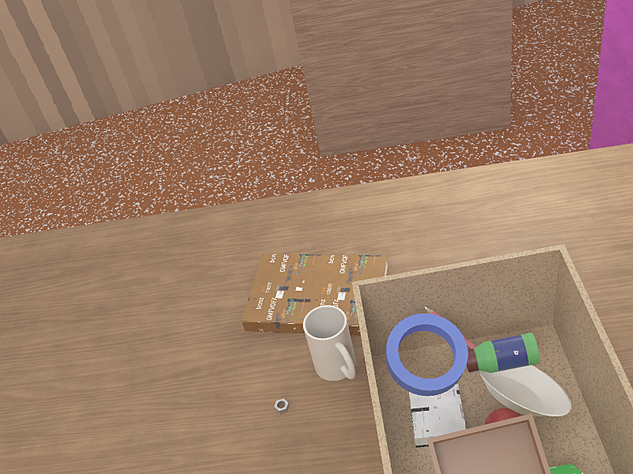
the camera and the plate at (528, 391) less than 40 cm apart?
no
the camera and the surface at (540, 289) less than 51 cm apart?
no
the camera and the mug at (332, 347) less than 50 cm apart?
no
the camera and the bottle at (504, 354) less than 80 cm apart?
no
